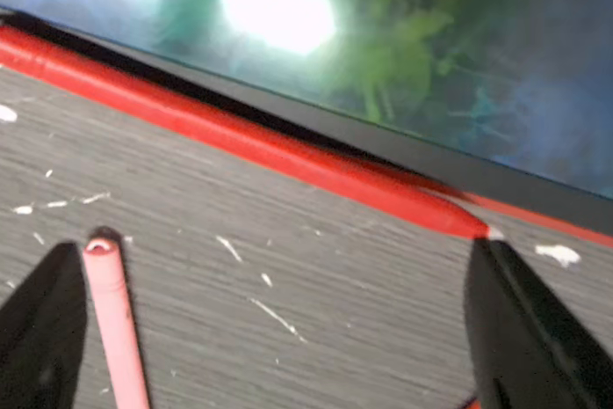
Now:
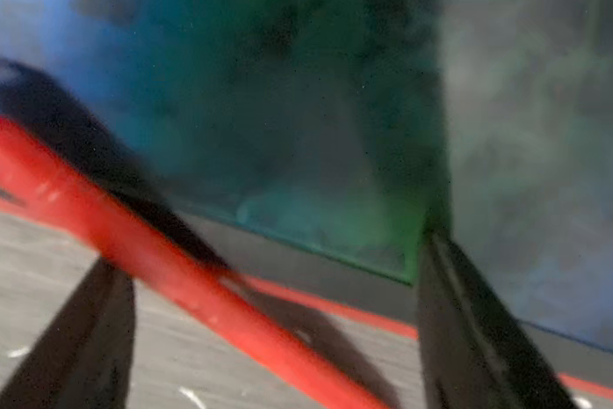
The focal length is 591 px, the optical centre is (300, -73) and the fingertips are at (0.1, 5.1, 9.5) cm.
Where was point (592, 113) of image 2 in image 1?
out of view
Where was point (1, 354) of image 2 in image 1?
[77, 201]
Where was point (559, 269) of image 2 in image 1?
[495, 103]
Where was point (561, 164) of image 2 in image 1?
[465, 0]
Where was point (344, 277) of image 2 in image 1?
[321, 118]
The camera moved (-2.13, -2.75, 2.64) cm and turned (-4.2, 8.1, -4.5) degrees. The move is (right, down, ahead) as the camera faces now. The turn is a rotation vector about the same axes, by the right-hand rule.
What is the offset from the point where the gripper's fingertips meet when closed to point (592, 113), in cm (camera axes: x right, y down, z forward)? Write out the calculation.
In image 1: out of view, so can't triangulate
Depth by eye ≈ 7.7 cm
Right of the camera = (x − centre x) × depth / focal length = (592 − 300) × 7.7 / 591 = 3.8 cm
Down from the camera = (y − centre y) × depth / focal length = (113 − (-73)) × 7.7 / 591 = 2.4 cm
From the fingertips = (right, down, depth) − fingertips = (3.8, 2.4, 7.7) − (0.1, 5.1, 9.5) = (3.7, -2.7, -1.8) cm
Between the fingers? no
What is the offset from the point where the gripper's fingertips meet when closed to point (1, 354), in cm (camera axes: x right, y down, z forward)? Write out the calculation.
In image 1: (77, 201)
Lens distortion: small
Corrected for the turn = (77, 201) rotated by (4.2, -8.1, 4.5) degrees = (-36, 145)
Parallax in y = 145 − 354 = -209 px
Pixels from centre = 145 − (-73) = 218 px
Depth = (focal length × move down − pixels from centre × move ahead) / parallax = (591 × (-2.75) − 218 × 2.64) / (-209) = (-1625.25 − 575.52) / (-209) = -2200.77 / (-209) = 10.5 cm
Right of the camera ≈ -5.3 cm
Down from the camera ≈ 7.0 cm
From the fingertips = (right, down, depth) − fingertips = (-5.3, 7.0, 10.5) − (0.1, 5.1, 9.5) = (-5.4, 1.9, 1.0) cm
Between the fingers? no
